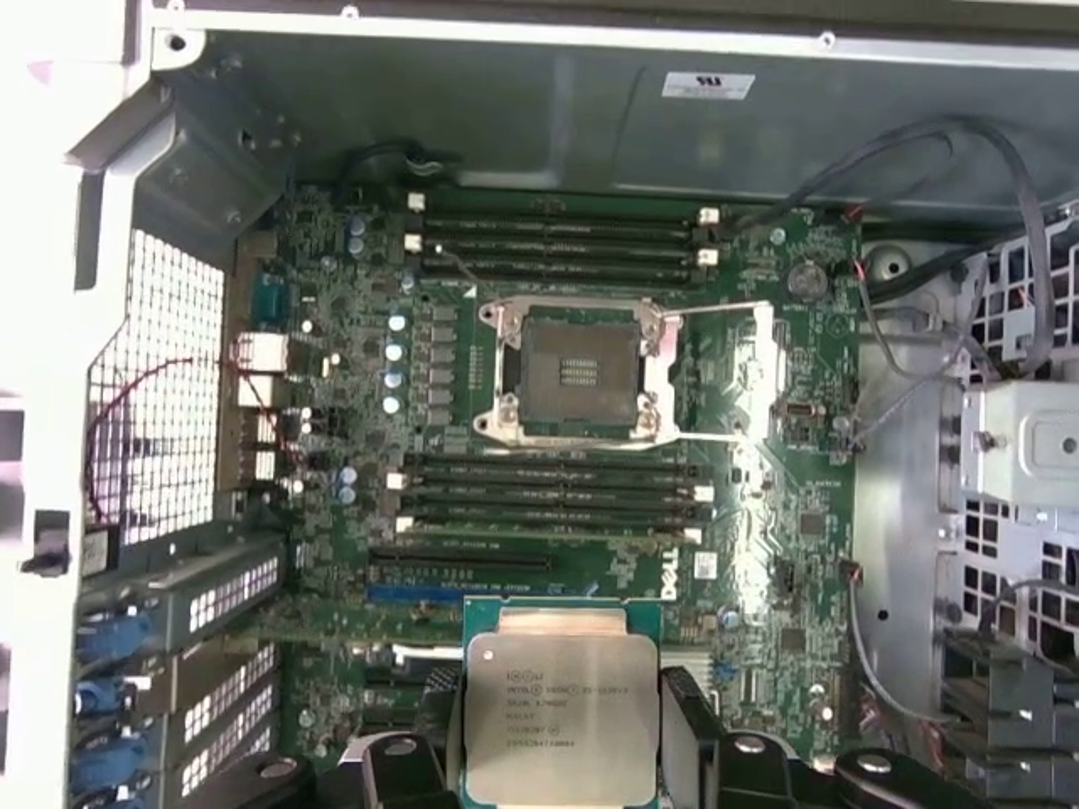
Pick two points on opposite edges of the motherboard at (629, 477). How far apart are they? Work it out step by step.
Actual size ≈ 29.2 cm
Edge pixels: (272, 476), (852, 478)
Size in the image = √((852 − 272)² + (478 − 476)²) = 580 px
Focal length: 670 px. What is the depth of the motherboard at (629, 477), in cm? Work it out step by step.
Distance = focal length × actual size ÷ size in the image = 670 × 29.2 ÷ 580 = 33.7 cm
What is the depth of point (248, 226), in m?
0.310
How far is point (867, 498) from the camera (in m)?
0.354
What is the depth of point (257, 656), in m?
0.299
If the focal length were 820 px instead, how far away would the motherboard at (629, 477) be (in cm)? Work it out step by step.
Distance = focal length × actual size ÷ size in the image = 820 × 29.2 ÷ 580 = 41.3 cm
